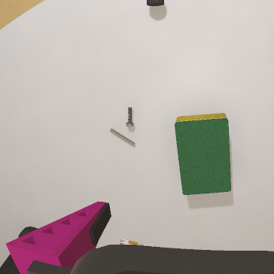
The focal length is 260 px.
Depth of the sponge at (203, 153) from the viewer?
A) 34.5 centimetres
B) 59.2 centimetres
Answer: A
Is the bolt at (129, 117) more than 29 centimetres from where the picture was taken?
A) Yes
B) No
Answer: A
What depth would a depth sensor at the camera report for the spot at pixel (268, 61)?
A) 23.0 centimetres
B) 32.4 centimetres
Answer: B
